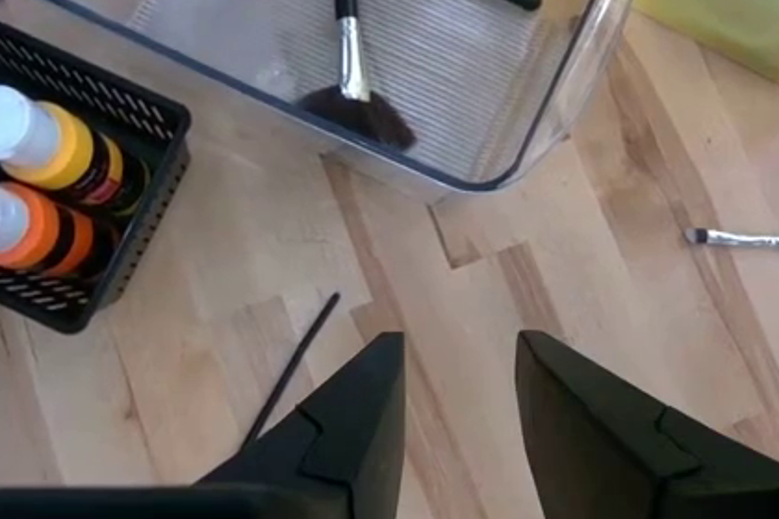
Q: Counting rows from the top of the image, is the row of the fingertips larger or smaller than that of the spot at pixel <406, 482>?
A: smaller
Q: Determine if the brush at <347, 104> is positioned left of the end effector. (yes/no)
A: yes
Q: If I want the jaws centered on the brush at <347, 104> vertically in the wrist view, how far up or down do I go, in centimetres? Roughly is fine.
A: 2 cm up
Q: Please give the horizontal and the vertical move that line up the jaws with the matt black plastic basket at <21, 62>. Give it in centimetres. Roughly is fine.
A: 20 cm left, 5 cm up
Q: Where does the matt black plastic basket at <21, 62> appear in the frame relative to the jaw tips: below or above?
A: above
